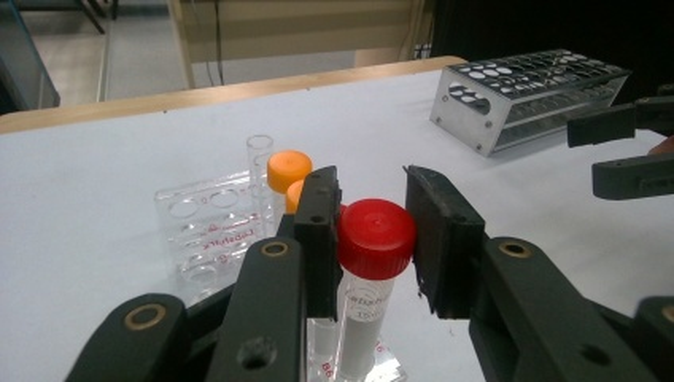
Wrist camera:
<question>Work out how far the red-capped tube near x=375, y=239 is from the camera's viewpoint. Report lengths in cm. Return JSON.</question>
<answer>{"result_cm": 9.4}</answer>
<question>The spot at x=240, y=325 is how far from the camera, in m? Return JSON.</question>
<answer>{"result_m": 0.053}</answer>
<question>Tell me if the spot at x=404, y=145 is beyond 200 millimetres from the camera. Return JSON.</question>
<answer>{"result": true}</answer>
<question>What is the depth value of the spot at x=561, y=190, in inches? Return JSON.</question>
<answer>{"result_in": 14.2}</answer>
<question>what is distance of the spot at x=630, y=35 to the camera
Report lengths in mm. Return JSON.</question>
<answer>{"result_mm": 915}</answer>
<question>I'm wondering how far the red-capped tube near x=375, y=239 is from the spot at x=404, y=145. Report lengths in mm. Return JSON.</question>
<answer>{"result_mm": 331}</answer>
